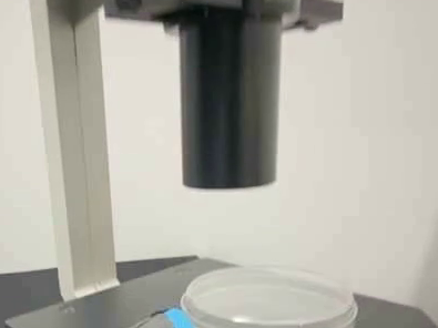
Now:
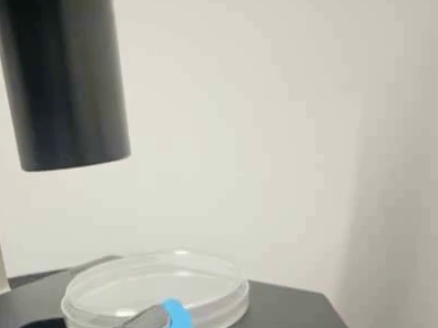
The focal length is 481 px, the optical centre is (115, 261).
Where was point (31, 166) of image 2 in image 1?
[195, 183]
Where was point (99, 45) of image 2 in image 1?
[265, 90]
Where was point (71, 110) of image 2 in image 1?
[237, 140]
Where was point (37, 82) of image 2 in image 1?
[211, 117]
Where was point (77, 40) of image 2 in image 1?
[250, 86]
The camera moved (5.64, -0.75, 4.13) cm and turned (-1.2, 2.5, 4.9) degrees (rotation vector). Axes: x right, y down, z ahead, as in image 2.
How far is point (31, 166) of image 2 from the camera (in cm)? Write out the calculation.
In image 1: (195, 183)
Lens distortion: small
With the camera's turn undone = (195, 183) rotated by (1.2, -2.5, -4.9) degrees = (167, 167)
Disparity in x = 167 - 31 = 136 px
Pixels from centre = 167 - 115 = 52 px
Depth = (focal length * move right - pixels from centre * move ahead) / disparity = (481 * 5.64 - 52 * 4.13) / 136 = (2712.84 - 214.76) / 136 = 2498.08 / 136 = 18.4 cm
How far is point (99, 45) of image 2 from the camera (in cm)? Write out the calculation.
In image 1: (265, 90)
Lens distortion: small
With the camera's turn undone = (265, 90) rotated by (1.2, -2.5, -4.9) degrees = (228, 69)
Disparity in x = 228 - 99 = 129 px
Pixels from centre = 228 - 115 = 113 px
Depth = (focal length * move right - pixels from centre * move ahead) / disparity = (481 * 5.64 - 113 * 4.13) / 129 = (2712.84 - 466.69) / 129 = 2246.15 / 129 = 17.4 cm
